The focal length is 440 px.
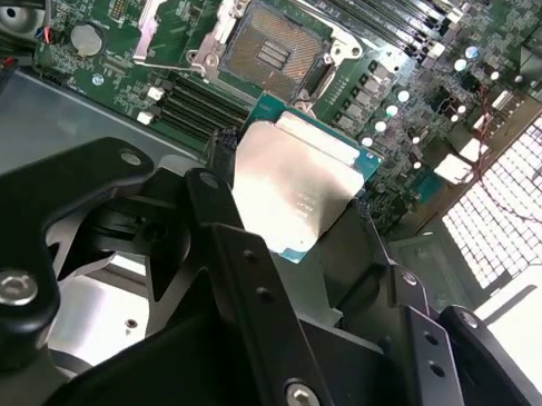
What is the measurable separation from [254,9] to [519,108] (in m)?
0.191

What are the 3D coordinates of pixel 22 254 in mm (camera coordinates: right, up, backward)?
(-40, -8, -68)

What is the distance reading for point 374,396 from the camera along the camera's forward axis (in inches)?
3.24

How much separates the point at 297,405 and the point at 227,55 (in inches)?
10.54

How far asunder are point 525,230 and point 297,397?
246mm

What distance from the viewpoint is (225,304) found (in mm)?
78

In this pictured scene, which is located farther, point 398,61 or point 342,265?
point 398,61

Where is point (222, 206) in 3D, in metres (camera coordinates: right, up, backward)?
(-0.012, -0.001, -0.107)

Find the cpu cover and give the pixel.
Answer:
(156, 19)

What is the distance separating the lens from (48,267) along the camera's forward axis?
0.068m

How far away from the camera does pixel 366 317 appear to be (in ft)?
0.387

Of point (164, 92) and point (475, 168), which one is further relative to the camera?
point (475, 168)

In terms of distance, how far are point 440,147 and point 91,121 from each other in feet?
0.815

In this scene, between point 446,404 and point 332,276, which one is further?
point 332,276

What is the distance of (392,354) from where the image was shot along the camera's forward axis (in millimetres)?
95

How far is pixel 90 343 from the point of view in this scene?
37.8 centimetres

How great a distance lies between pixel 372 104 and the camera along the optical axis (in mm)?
321

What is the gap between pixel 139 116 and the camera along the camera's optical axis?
0.993 ft
